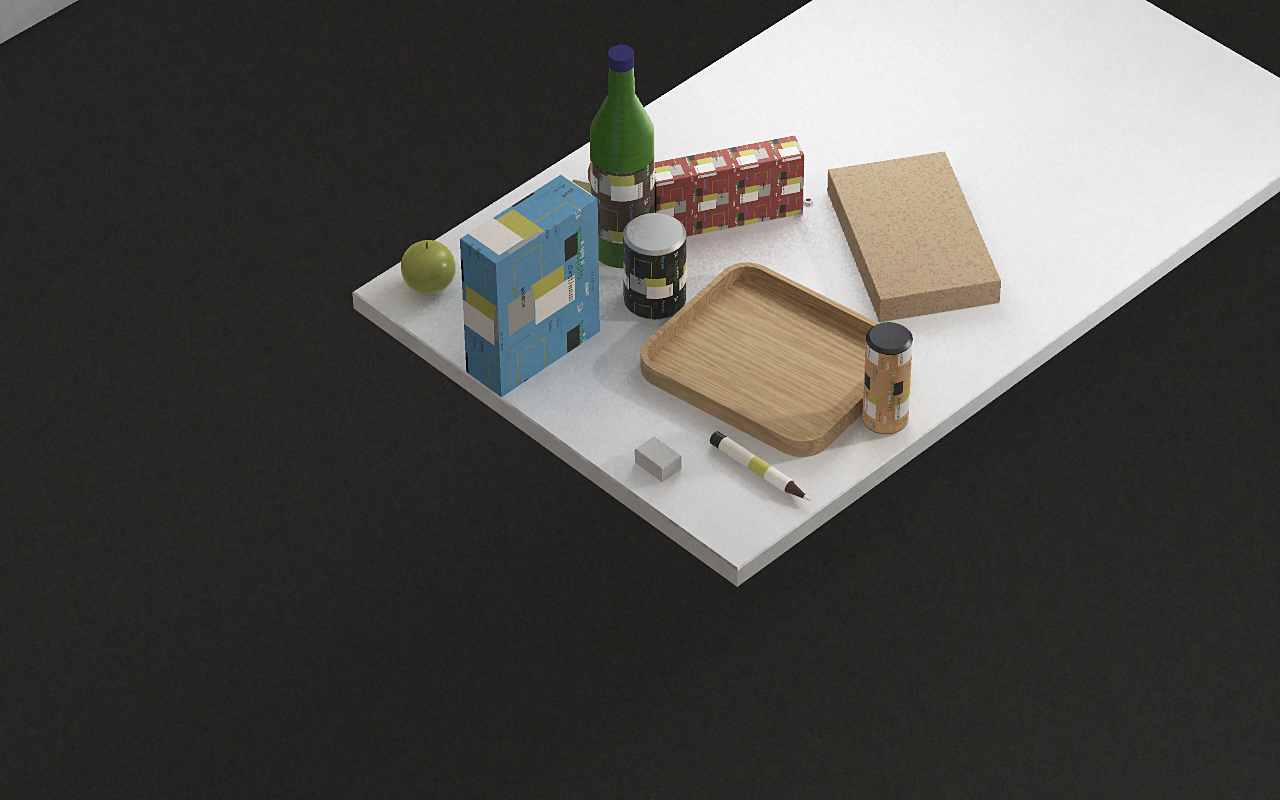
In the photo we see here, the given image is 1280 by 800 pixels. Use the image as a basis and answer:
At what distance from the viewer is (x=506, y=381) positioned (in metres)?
4.700

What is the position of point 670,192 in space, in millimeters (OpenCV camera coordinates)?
(36, -248, 4852)

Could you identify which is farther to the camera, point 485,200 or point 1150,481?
point 485,200

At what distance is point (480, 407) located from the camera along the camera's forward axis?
563.1cm

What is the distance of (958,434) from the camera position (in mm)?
5587

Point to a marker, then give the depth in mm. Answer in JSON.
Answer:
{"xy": [756, 464], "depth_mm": 4606}

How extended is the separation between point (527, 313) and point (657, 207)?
0.932ft

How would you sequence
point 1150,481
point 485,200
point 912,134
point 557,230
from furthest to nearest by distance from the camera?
point 485,200
point 1150,481
point 912,134
point 557,230

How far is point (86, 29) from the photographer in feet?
20.462

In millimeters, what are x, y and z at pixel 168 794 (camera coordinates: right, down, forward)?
(-596, 498, 5129)

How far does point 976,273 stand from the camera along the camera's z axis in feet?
15.760

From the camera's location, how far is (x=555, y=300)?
4.688 meters

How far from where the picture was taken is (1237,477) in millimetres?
5523

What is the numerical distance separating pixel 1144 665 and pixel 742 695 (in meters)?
0.526

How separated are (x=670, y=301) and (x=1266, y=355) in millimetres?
1244

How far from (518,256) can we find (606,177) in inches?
9.18

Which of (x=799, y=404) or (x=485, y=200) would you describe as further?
(x=485, y=200)

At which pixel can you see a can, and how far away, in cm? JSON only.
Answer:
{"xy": [654, 266], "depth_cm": 473.9}

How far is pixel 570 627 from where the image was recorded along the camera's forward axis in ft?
17.491
